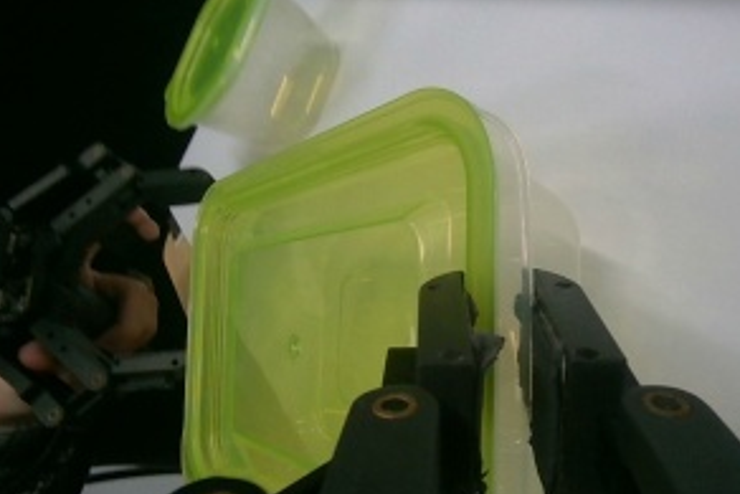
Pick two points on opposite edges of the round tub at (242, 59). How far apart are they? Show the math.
True size ≈ 8.6 cm
Opposite edges: (189, 41), (324, 99)
Size in pixels = √((324 - 189)² + (99 - 41)²) = 147 px
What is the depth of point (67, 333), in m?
0.251
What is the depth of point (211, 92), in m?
0.273
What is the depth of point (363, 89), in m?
0.287
